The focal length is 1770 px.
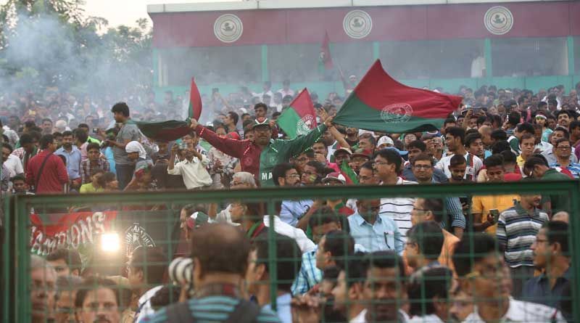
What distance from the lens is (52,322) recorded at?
38.2ft

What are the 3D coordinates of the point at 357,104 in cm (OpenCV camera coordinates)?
(75, -63, 1958)

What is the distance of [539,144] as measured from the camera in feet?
80.9

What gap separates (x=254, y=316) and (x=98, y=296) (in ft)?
13.0

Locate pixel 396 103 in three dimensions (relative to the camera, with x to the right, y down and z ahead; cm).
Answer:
(117, -64, 1947)

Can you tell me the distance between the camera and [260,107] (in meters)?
30.0

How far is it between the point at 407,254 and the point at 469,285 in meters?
1.96

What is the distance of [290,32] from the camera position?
50312 mm

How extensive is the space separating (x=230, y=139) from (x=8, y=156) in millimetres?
5714

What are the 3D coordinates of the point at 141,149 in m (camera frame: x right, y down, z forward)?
(-2.29, -0.19, 27.28)

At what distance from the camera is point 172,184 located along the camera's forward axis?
2469 cm

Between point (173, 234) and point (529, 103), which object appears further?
point (529, 103)

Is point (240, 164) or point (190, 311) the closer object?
point (190, 311)

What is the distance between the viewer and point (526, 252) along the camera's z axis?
576 inches

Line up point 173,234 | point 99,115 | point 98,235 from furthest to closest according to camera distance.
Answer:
point 99,115 > point 173,234 > point 98,235

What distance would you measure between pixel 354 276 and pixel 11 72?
5518 centimetres

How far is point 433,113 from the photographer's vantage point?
1948cm

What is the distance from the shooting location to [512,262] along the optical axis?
49.4 feet

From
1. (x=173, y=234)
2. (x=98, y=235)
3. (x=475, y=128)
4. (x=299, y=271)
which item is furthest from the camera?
(x=475, y=128)

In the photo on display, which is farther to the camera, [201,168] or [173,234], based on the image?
[201,168]

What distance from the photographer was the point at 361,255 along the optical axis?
391 inches

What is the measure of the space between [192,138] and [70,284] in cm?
1812

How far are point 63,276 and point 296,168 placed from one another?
7.52 meters
